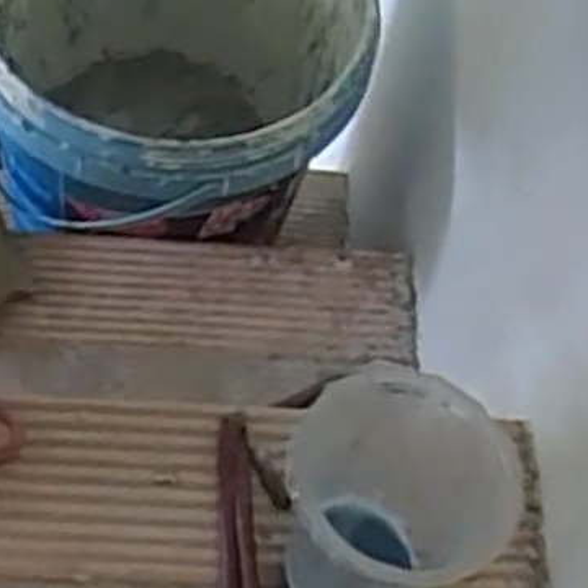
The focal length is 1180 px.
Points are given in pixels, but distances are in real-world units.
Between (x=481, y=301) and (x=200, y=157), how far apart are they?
8.34 inches

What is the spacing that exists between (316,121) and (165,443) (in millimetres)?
305

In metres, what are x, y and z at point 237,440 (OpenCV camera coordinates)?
(-0.030, 0.078, 0.634)

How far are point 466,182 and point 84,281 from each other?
0.977ft

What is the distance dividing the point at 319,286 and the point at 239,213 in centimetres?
8.6

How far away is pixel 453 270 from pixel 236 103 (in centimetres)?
37.7

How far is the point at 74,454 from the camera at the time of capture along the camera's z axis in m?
0.624

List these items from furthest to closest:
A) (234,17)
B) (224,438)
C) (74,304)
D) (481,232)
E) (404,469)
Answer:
(234,17), (74,304), (481,232), (224,438), (404,469)

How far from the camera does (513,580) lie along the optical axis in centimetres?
63.5

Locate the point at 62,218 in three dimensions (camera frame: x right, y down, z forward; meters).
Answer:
(-0.187, -0.062, 0.945)

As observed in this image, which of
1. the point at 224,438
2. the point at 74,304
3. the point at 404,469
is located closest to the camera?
the point at 404,469

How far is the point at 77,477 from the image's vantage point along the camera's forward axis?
61.9cm

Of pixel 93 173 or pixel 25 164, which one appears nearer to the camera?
pixel 93 173

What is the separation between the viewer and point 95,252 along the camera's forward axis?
924mm

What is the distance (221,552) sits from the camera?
0.612 m

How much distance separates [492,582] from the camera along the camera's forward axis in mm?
633

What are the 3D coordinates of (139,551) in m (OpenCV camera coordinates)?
(-0.079, 0.132, 0.606)

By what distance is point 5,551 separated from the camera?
1.949 ft

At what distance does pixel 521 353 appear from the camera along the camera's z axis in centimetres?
68.9

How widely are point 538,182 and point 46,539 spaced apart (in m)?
0.342

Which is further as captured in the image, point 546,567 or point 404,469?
point 546,567

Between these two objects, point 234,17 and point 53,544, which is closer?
point 53,544

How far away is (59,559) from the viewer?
59.5 cm
